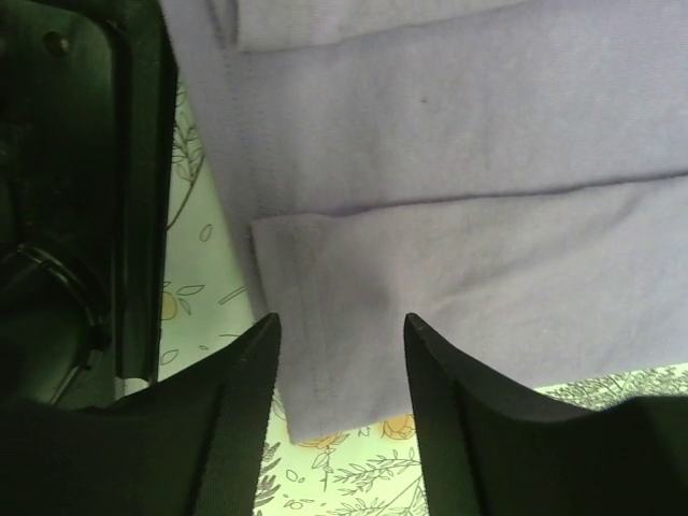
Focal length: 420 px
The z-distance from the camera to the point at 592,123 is 142 millimeters.
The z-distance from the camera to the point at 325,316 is 167 millimeters.
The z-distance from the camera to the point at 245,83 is 127 millimeters.
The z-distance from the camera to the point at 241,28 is 120 millimeters.
